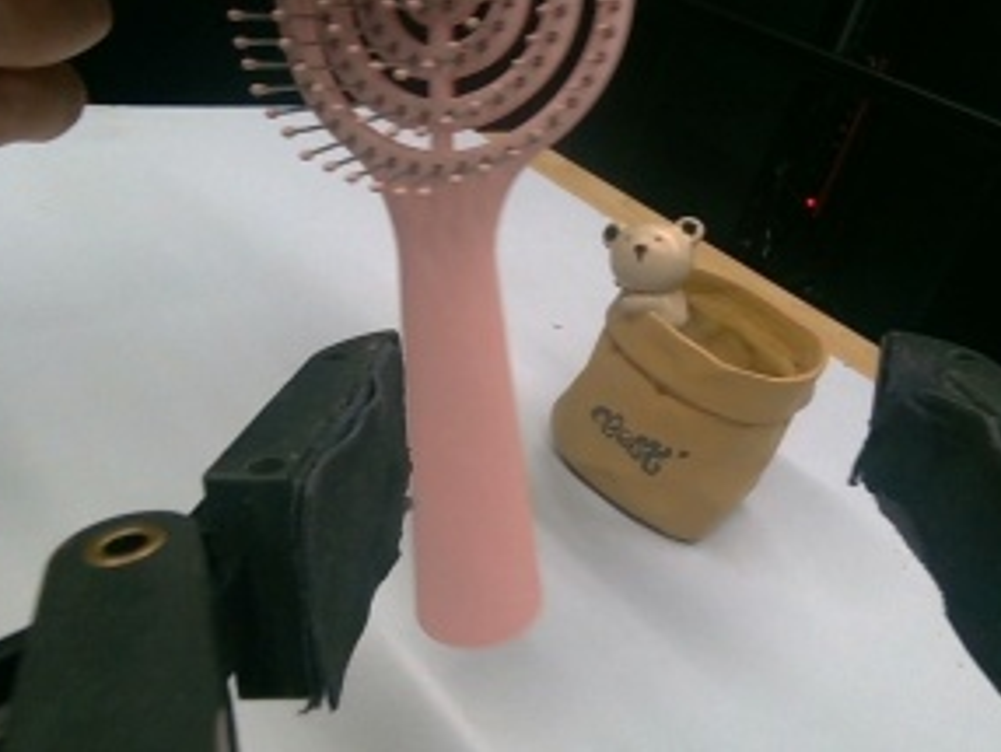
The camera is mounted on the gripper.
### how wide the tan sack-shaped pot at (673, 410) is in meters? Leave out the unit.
0.074

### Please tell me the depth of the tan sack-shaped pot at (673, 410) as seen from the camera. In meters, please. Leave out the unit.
0.254

